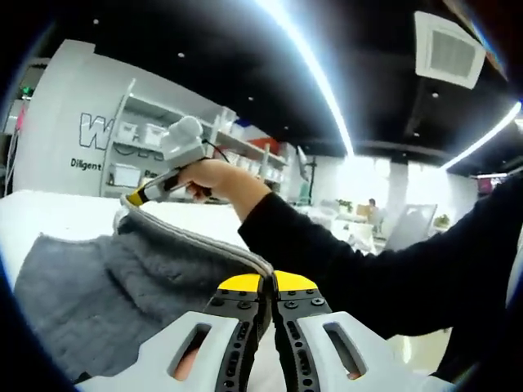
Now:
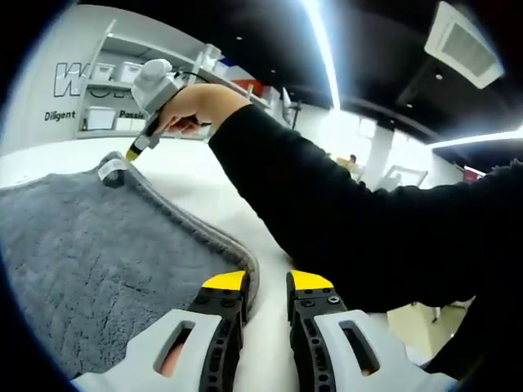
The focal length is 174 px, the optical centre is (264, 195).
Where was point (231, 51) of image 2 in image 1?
[245, 112]
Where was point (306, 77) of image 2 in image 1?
[317, 128]
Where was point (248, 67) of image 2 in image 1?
[262, 126]
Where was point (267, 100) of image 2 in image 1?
[284, 157]
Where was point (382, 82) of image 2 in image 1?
[387, 118]
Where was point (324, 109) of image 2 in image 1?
[339, 157]
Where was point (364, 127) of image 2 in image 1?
[379, 168]
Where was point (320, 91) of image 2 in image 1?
[332, 140]
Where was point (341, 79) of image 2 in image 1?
[349, 125]
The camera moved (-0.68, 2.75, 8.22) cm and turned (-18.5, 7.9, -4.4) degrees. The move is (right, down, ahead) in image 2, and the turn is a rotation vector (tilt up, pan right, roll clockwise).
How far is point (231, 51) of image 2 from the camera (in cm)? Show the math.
In image 1: (245, 112)
Lens distortion: too large to triangulate
Depth ≈ 259.7 cm
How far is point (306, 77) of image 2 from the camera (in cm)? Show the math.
In image 1: (317, 128)
Lens distortion: too large to triangulate
Depth ≈ 320.6 cm
